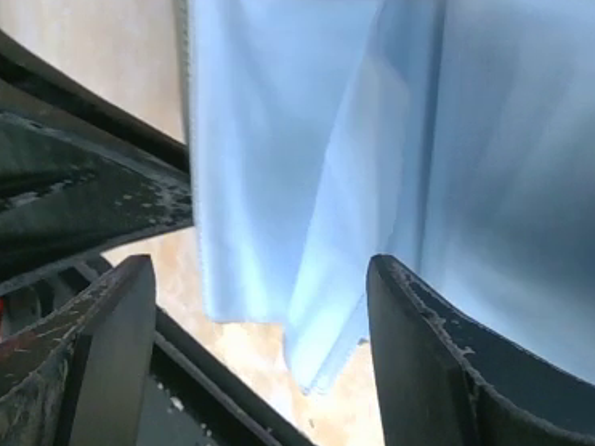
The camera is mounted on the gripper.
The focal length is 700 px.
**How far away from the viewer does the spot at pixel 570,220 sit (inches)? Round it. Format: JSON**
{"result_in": 6}

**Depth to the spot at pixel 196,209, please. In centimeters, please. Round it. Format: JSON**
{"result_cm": 18}

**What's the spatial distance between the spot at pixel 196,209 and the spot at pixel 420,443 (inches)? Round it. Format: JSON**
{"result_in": 4}

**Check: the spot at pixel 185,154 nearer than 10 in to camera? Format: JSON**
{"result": true}

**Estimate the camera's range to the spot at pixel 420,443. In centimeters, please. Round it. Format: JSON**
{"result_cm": 10}

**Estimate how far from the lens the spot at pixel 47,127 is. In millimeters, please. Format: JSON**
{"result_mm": 168}

